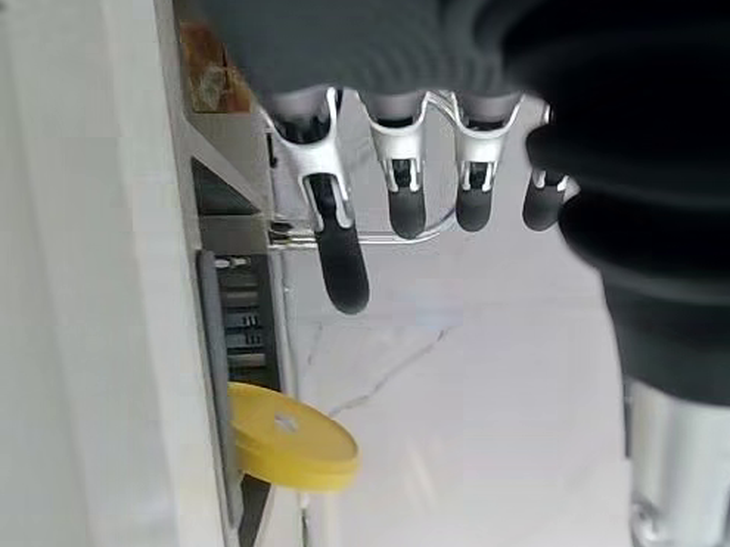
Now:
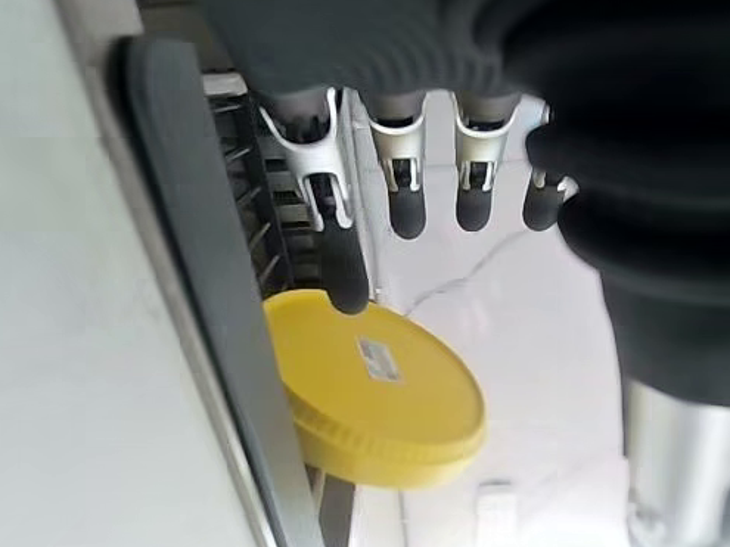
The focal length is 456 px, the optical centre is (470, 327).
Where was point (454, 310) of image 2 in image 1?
[361, 422]
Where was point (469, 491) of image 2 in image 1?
out of view
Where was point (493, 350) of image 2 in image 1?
[395, 457]
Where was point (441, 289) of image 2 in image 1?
[349, 405]
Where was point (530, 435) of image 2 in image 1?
[433, 540]
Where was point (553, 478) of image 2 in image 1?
out of view
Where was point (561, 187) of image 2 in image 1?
on the gripper
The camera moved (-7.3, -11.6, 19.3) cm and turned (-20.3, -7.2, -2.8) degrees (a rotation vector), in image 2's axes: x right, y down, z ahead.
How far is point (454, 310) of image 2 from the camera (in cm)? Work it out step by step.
In image 1: (361, 422)
Lens distortion: small
Corrected for the turn = (361, 422) rotated by (20.3, 7.2, 2.8) degrees = (421, 254)
Parallax in y = 254 - 310 = -56 px
Pixels from centre = 254 - 327 = -73 px
Depth = (focal length * move down - pixels from centre * move ahead) / parallax = (456 * (-11.6) - (-73) * 19.3) / (-56) = (-5289.6 - (-1408.9)) / (-56) = -3880.7 / (-56) = 69.3 cm
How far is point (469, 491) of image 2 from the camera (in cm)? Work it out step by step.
In image 1: out of view, so can't triangulate
Depth: about 88.6 cm
